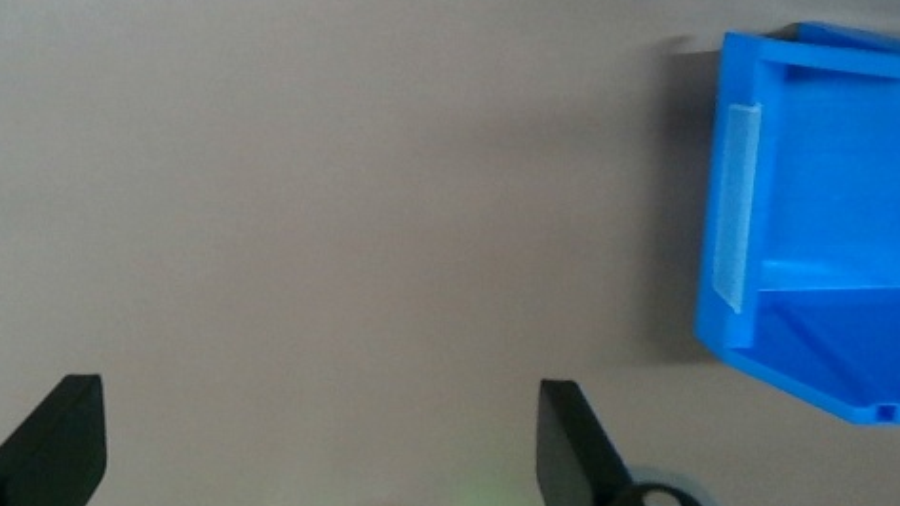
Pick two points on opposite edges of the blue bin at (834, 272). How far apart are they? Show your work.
Actual span ≈ 26.3 cm
Opposite edges: (831, 25), (831, 409)
Span in pixels = 409 - 25 = 384 px
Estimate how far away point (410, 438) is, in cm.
65.7
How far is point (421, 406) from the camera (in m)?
0.649
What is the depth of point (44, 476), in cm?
12.6
